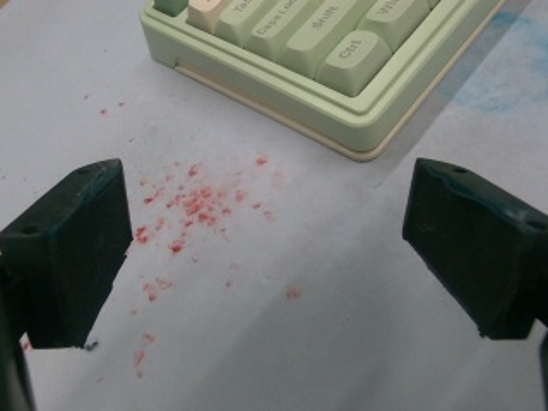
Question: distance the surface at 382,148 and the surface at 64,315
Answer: 11.5 cm

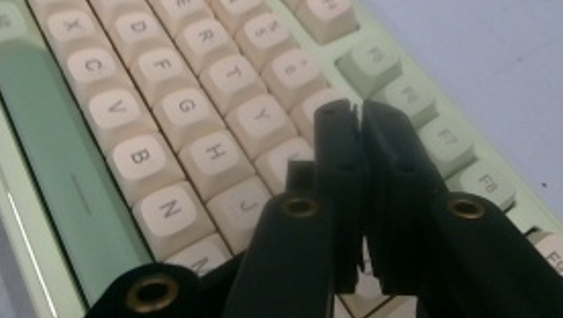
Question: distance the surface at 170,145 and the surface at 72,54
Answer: 4.4 cm

